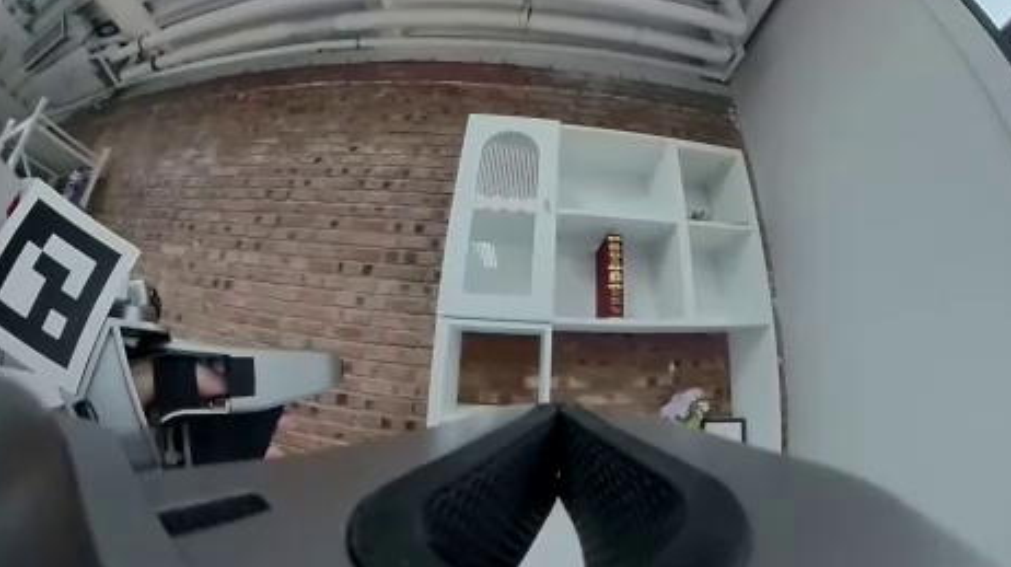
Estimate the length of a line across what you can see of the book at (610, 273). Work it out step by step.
True span ≈ 26.1 cm
Edges: (610, 233), (610, 318)
Apparent span = 318 - 233 = 85 px
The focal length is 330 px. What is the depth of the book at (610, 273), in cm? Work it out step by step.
Depth = focal length * true span / apparent span = 330 * 26.1 / 85 = 101.3 cm
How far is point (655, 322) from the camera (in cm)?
88.6
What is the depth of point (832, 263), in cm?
98.1
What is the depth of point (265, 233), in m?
1.125
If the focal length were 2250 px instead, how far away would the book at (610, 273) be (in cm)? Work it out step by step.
Depth = focal length * true span / apparent span = 2250 * 26.1 / 85 = 690.9 cm
